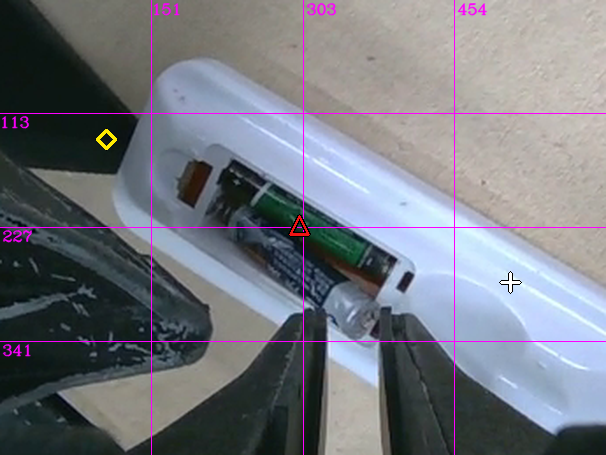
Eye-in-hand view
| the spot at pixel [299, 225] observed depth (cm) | 17.9 |
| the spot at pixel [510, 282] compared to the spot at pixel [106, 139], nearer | spot at pixel [510, 282] |
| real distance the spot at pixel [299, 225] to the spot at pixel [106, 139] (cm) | 5.7 |
